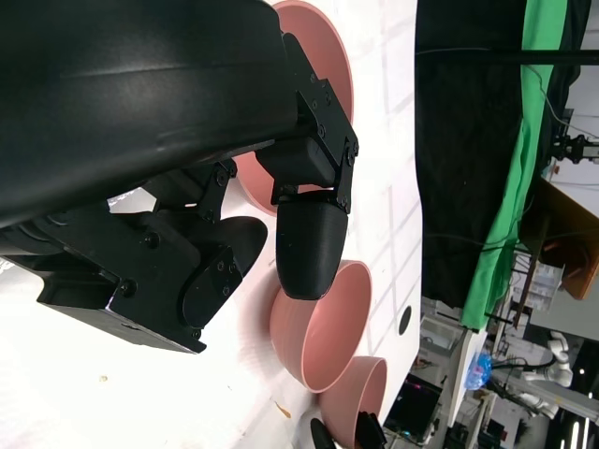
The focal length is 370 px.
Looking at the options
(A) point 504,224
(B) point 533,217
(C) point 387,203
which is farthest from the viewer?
(B) point 533,217

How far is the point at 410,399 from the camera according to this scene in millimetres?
2470

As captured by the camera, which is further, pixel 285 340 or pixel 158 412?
pixel 285 340

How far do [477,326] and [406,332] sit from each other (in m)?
0.486

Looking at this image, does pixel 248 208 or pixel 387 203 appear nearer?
pixel 248 208

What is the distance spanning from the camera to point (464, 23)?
69.5cm

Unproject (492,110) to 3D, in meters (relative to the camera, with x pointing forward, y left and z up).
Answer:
(0.774, -0.395, 0.240)

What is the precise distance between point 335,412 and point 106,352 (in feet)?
1.010

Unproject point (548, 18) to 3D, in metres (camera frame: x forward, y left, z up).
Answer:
(0.665, -0.443, 0.375)

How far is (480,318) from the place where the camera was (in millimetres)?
1077

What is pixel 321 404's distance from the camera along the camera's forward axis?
45.5cm

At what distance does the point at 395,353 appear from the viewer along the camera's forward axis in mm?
706

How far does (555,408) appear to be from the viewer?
2.580 m

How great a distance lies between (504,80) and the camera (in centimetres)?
73.3

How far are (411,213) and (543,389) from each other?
2588mm

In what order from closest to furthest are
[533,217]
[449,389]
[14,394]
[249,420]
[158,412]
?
[14,394] → [158,412] → [249,420] → [533,217] → [449,389]

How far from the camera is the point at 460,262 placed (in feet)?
3.329

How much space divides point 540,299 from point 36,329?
117.4cm

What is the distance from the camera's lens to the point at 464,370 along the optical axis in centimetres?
131.3

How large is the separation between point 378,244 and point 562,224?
0.846m

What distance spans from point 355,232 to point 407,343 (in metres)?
0.432

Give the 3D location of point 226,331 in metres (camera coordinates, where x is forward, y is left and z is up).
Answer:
(0.288, 0.060, -0.083)

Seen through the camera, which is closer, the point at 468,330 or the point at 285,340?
the point at 285,340
